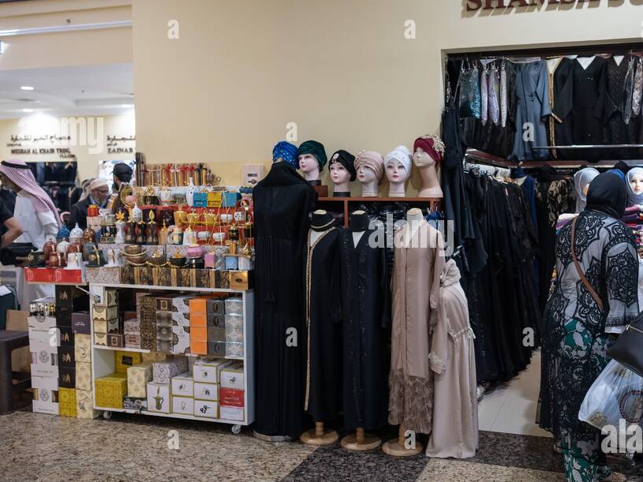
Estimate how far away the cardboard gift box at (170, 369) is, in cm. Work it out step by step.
Opposite edges: (151, 370), (188, 370)
Physical size ≈ 25.0 cm
Size in pixels = 188 - 151 = 37 px
Focal length ≈ 660 px
Depth = focal length * physical size / size in pixels = 660 * 25.0 / 37 = 445.9 cm
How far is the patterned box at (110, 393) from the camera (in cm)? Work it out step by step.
Opposite edges: (112, 374), (112, 408)
Physical size ≈ 24.0 cm
Size in pixels = 408 - 374 = 34 px
Depth = focal length * physical size / size in pixels = 660 * 24.0 / 34 = 465.9 cm
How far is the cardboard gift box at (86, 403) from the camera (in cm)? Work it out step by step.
Opposite edges: (84, 390), (85, 418)
Physical size ≈ 20.0 cm
Size in pixels = sqrt((85 - 84)^2 + (418 - 390)^2) = 28 px
Depth = focal length * physical size / size in pixels = 660 * 20.0 / 28 = 471.4 cm
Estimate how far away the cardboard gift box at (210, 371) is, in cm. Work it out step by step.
Opposite edges: (191, 367), (224, 367)
Physical size ≈ 21.5 cm
Size in pixels = 224 - 191 = 33 px
Depth = focal length * physical size / size in pixels = 660 * 21.5 / 33 = 430.0 cm
